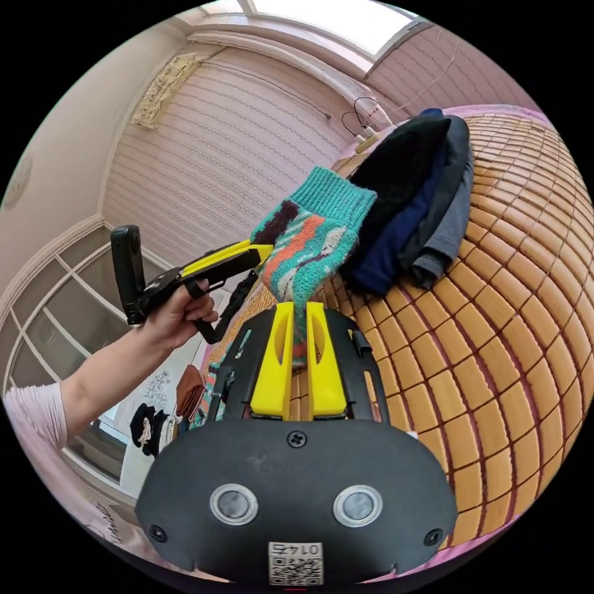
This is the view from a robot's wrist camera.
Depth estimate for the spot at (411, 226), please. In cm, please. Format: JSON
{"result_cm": 17.8}
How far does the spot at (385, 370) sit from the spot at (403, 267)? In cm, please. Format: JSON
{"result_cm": 12.0}
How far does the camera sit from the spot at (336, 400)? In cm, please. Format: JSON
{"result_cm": 6.1}
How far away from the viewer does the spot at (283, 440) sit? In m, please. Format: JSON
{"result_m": 0.043}
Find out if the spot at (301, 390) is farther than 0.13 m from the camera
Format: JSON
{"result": true}
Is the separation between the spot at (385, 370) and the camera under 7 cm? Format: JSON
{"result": false}
